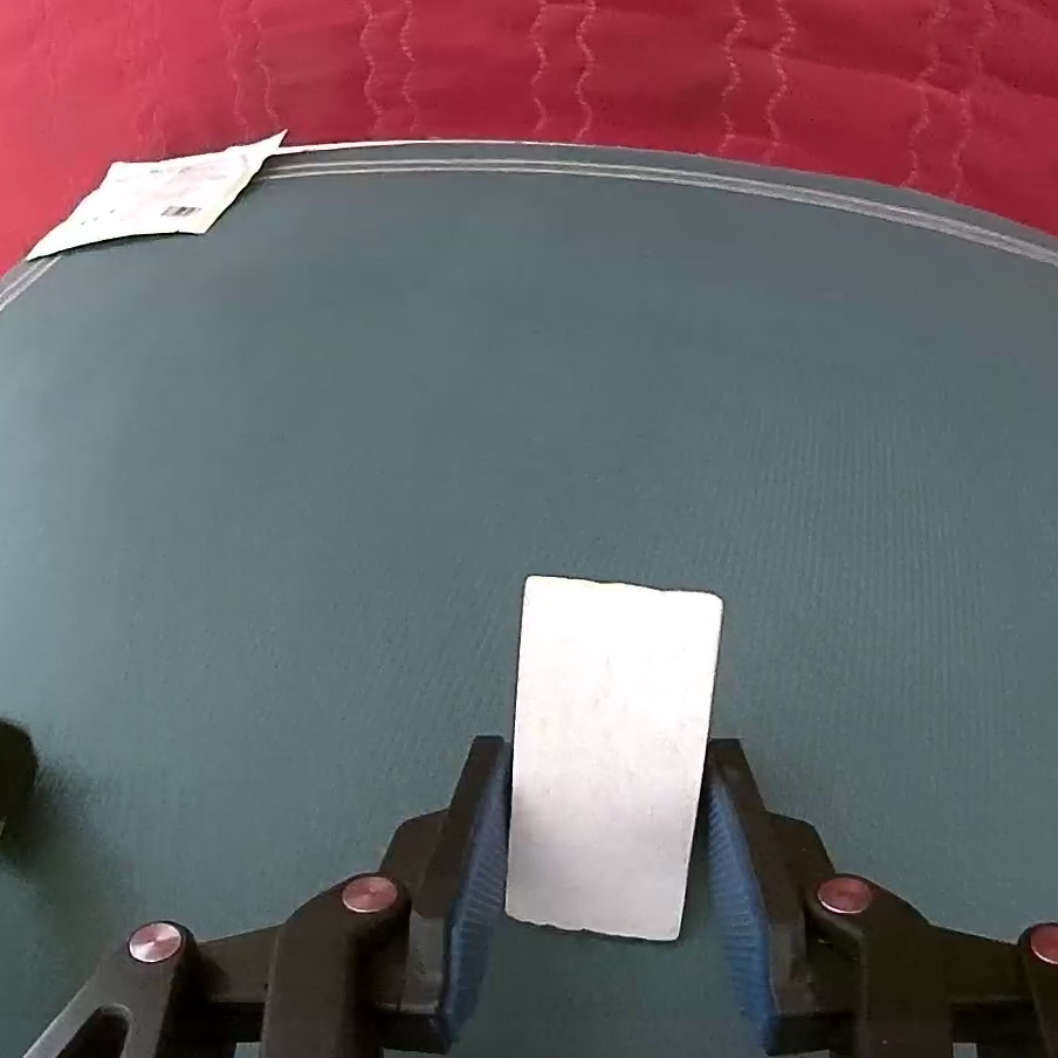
[request] How much is the width of the white rectangular block at pixel (615, 681) in inches? Number only.
[reply] 1.1
